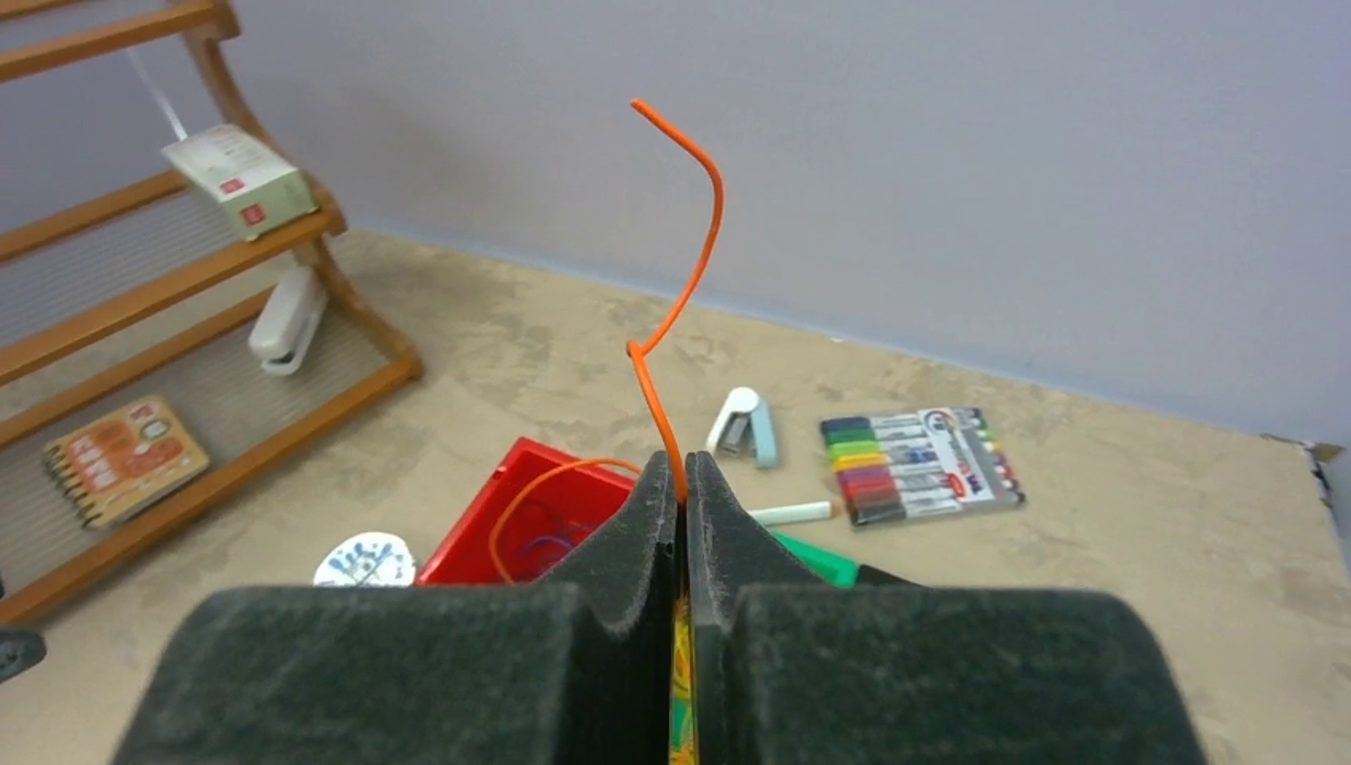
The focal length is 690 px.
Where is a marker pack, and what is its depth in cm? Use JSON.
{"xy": [916, 461], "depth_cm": 55.4}
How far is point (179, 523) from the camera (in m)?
0.497
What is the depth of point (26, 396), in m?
0.589
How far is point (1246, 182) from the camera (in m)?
0.459
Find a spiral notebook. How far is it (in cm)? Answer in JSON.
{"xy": [128, 458], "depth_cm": 51.8}
